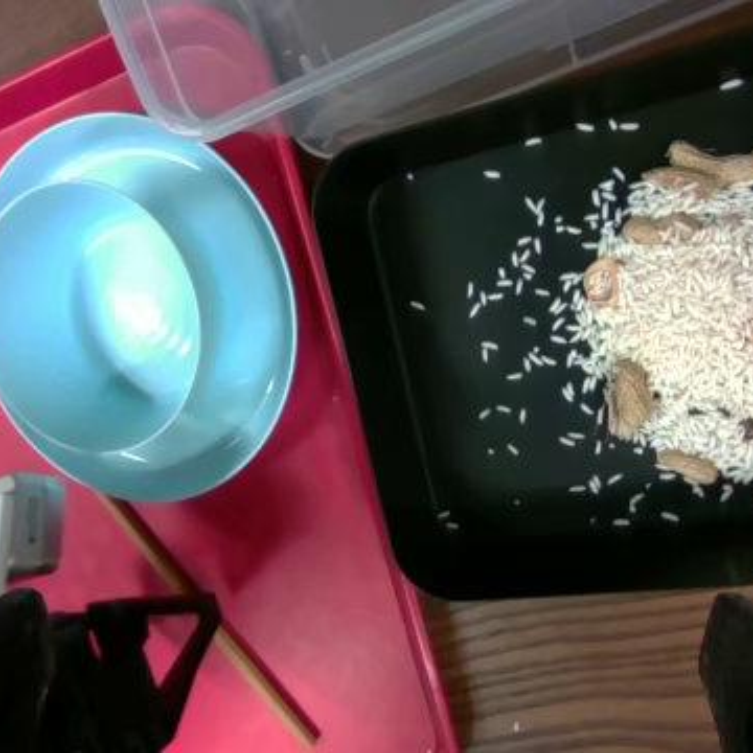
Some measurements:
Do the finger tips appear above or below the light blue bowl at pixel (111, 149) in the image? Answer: below
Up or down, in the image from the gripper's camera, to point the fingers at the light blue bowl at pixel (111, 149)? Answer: up
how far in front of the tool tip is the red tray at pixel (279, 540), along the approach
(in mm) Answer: 206
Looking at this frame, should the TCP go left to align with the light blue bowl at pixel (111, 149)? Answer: yep
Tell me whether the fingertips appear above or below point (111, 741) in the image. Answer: above
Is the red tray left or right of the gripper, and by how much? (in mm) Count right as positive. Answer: -51
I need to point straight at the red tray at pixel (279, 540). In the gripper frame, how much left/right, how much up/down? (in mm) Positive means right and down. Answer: -51, 148
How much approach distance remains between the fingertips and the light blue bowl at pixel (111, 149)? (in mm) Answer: 257
